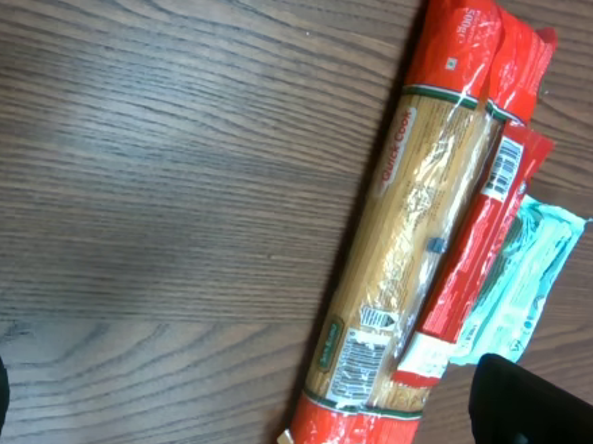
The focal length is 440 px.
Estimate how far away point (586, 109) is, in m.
0.310
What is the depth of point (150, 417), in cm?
23.9
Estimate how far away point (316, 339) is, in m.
0.268
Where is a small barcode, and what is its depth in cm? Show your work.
Location: (508, 155)
Edges: (494, 197), (514, 141)
Apparent span = sqrt((514 - 494)^2 + (197 - 141)^2) = 59 px
True span: about 3.2 cm
Depth = focal length * true span / apparent span = 440 * 3.2 / 59 = 23.9 cm
